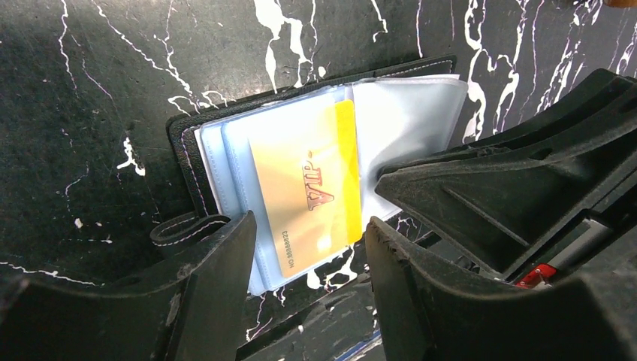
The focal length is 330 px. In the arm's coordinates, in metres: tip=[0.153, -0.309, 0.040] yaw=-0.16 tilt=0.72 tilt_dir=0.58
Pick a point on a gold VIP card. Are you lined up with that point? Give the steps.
Gold VIP card: at (306, 156)
Spot straight below the gripper: (292, 210)
Error right in the picture ≈ 0.008 m
Error up in the picture ≈ 0.026 m
Picture right, in the arm's axes = (cos(yaw), sin(yaw)) = (cos(-0.16), sin(-0.16)) = (0.987, -0.159)
Picture up, in the arm's axes = (-sin(yaw), cos(yaw)) = (0.159, 0.987)
Move = error right · picture right + error up · picture up = 0.008 · (0.987, -0.159) + 0.026 · (0.159, 0.987) = (0.012, 0.024) m
New position = tip + move = (0.153, -0.309) + (0.012, 0.024) = (0.165, -0.285) m
Length of the move = √(0.012² + 0.024²) = 0.027 m
Lined up (within 0.02 m)? 0.027 ≥ 0.02, so no
